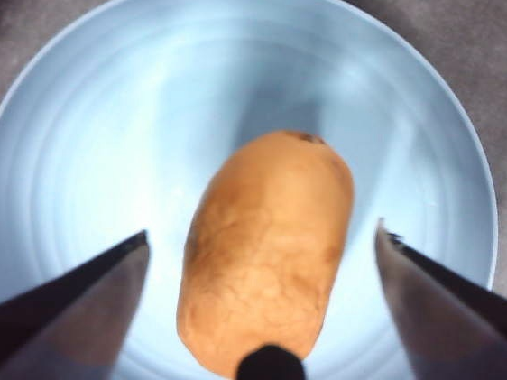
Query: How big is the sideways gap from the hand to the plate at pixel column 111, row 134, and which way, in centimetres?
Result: It comes to 6.3cm left.
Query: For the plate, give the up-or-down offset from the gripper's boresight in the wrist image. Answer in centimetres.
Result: Looks like 2.2cm up.
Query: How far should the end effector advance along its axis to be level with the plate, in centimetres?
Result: About 4.7cm.
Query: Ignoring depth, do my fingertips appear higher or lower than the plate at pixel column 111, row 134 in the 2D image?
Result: In the 2D image, the fingertips appear lower than the plate at pixel column 111, row 134.
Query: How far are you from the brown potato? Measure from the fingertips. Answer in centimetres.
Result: The brown potato is 1.2cm away.
